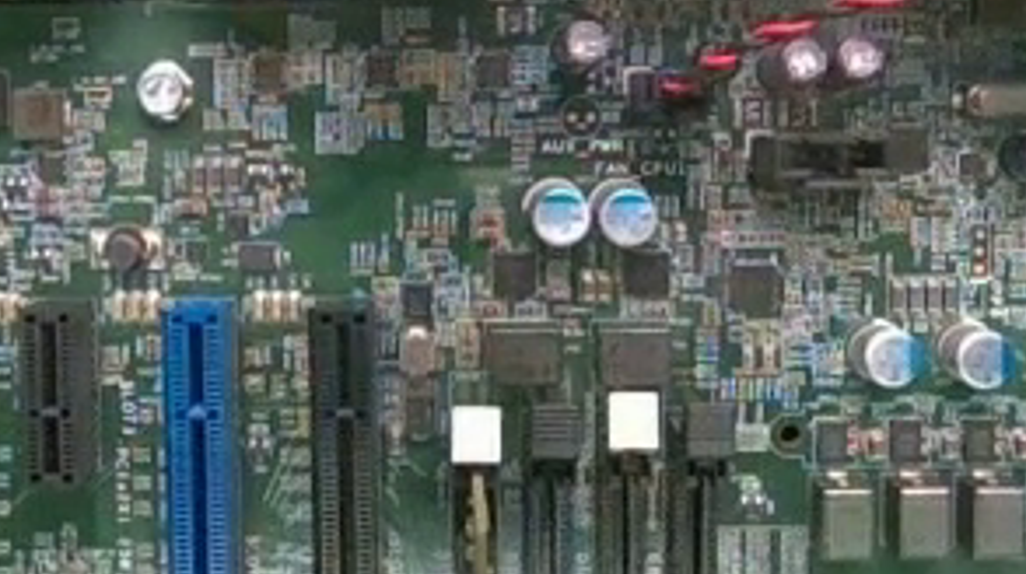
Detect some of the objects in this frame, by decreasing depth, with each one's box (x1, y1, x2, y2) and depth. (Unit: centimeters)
- black expansion slot: [18, 301, 102, 486]; 19.2 cm
- cylindrical capacitor: [522, 178, 595, 248]; 18.8 cm
- cylindrical capacitor: [847, 318, 924, 392]; 18.8 cm
- cylindrical capacitor: [588, 178, 658, 248]; 18.8 cm
- cylindrical capacitor: [935, 318, 1012, 392]; 18.8 cm

